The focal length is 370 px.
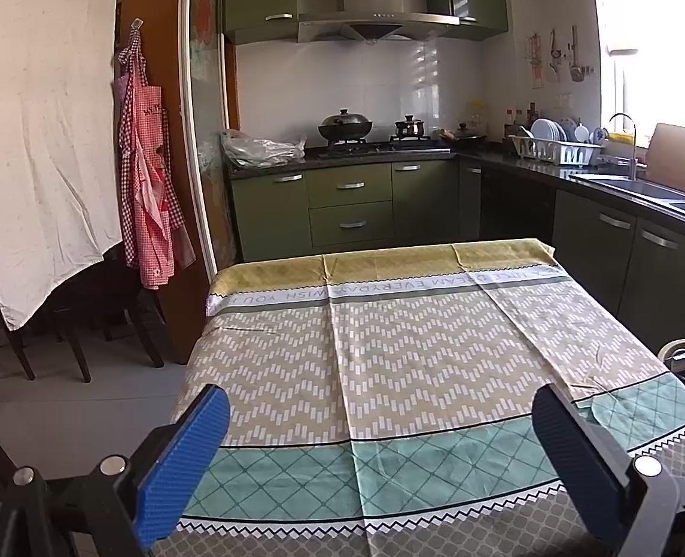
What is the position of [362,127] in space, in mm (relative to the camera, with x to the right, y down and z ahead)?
(105, -881, 2021)

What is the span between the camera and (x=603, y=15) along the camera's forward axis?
3.687ft

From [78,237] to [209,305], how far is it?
25.90 inches

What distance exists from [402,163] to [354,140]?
14.17 inches

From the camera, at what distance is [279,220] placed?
1.993 meters

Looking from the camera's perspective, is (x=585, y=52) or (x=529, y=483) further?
(x=585, y=52)

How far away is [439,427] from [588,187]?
1051 millimetres

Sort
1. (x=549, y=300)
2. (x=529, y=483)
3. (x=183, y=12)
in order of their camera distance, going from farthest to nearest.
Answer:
1. (x=183, y=12)
2. (x=549, y=300)
3. (x=529, y=483)

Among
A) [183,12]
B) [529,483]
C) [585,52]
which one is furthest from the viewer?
[585,52]

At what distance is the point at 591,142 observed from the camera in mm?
1400

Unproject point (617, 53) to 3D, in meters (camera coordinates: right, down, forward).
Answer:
(1.296, -1.128, 1.161)

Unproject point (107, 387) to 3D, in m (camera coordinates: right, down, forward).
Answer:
(-1.172, 0.517, 1.487)

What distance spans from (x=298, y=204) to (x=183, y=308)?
2.739ft

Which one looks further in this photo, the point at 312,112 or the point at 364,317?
the point at 312,112

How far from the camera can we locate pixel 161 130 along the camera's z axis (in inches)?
48.02

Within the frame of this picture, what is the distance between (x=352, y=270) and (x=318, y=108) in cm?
194.5

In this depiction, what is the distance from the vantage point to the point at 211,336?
19.76 inches

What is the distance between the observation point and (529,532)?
7.76 inches

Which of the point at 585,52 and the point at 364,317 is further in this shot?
the point at 585,52

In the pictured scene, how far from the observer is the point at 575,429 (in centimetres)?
7.3

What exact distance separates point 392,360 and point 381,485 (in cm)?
17.5

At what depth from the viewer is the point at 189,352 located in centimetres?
160.6

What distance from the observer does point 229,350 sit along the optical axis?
473 millimetres
